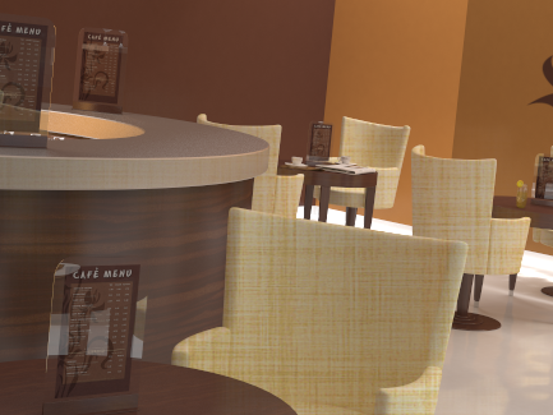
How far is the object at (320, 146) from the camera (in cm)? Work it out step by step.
Endpoints: (319, 121), (313, 166)
Physical size: about 33.8 cm
Apparent size = sqrt((319 - 313)^2 + (166 - 121)^2) = 45 px
Focal length: about 1130 px
Depth = focal length * physical size / apparent size = 1130 * 33.8 / 45 = 848.8 cm
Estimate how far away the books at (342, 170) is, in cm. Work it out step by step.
Endpoints: (308, 166), (376, 170)
Physical size: about 49.4 cm
Apparent size = sqrt((376 - 308)^2 + (170 - 166)^2) = 68 px
Depth = focal length * physical size / apparent size = 1130 * 49.4 / 68 = 820.9 cm
